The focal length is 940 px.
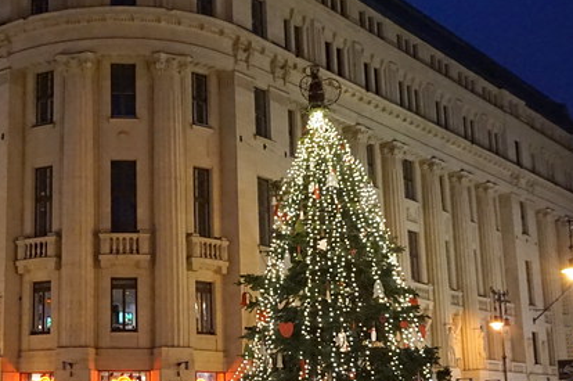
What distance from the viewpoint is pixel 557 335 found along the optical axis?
65362 mm

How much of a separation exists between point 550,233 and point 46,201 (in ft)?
141

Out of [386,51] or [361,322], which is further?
[386,51]

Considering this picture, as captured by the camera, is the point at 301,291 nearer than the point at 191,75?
Yes

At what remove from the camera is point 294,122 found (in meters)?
42.1

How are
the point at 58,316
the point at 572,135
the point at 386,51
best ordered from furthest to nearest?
the point at 572,135, the point at 386,51, the point at 58,316

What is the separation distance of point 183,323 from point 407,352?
16.5 meters

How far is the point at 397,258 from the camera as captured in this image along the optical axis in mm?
45929

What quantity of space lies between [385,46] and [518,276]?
62.1 feet

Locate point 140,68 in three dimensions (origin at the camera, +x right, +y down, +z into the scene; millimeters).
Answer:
(-5647, -4736, 36266)

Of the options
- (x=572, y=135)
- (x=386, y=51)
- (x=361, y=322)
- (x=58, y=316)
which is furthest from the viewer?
(x=572, y=135)

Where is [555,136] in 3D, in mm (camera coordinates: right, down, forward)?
(19421, -3918, 73985)

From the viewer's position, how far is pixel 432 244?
52245mm

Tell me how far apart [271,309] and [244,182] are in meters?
17.9

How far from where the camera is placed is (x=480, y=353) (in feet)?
179

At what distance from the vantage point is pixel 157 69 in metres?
36.1

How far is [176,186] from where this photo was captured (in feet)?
115

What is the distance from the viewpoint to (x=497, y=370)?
56.1 m

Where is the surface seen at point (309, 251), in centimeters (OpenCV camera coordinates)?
(43, 124, 1945)

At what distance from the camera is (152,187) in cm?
3512

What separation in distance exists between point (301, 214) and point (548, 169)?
5459cm

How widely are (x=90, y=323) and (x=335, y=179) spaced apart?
1619 centimetres

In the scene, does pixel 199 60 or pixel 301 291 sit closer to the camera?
pixel 301 291
